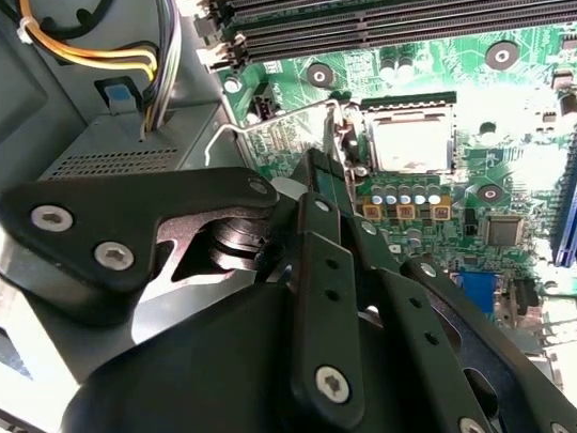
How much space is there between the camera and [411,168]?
0.207 m

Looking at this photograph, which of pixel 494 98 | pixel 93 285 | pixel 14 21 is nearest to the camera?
pixel 93 285

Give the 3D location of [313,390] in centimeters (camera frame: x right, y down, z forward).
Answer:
(0.4, 2.5, 6.1)

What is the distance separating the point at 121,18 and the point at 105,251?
6.91 inches

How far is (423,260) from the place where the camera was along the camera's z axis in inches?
5.01

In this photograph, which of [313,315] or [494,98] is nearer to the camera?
[313,315]

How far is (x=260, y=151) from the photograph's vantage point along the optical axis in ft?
0.767

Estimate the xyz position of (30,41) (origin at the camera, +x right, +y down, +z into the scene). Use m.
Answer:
(-0.096, -0.066, 0.156)

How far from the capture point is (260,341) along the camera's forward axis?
0.074 metres

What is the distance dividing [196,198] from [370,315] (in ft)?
0.160

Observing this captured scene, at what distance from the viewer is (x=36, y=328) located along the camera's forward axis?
69 mm

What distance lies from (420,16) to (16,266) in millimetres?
153

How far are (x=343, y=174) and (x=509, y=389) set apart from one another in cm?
9.0

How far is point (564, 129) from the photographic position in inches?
7.09

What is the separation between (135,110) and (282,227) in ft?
0.540

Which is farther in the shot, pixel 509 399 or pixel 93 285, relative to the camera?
pixel 509 399

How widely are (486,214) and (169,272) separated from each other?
0.186 m

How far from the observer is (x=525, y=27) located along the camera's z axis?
149mm

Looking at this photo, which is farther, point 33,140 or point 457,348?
point 33,140

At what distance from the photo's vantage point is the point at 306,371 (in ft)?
0.208

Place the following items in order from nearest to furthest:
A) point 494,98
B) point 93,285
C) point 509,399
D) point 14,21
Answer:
point 93,285 < point 509,399 < point 494,98 < point 14,21

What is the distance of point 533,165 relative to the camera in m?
0.197

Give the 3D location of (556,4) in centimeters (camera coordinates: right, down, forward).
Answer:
(9.2, -7.3, 14.1)
